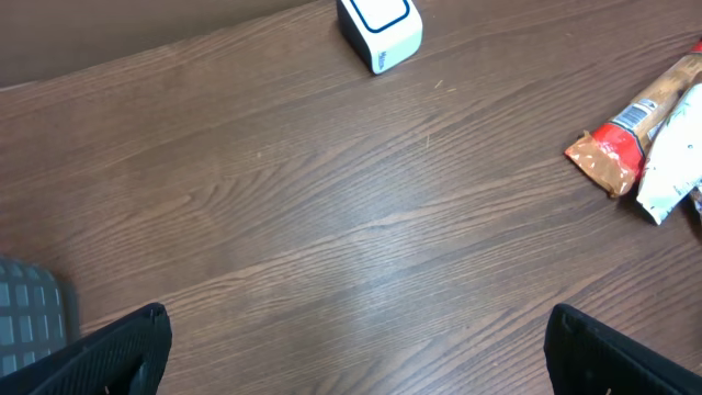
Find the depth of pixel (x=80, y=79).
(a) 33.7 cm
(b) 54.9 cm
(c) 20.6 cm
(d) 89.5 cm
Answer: (b) 54.9 cm
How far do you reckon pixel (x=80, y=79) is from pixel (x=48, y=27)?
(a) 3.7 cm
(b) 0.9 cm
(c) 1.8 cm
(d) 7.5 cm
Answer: (d) 7.5 cm
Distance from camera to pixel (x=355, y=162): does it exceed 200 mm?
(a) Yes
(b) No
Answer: (a) Yes
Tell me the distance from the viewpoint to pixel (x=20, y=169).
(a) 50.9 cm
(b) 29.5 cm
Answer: (a) 50.9 cm
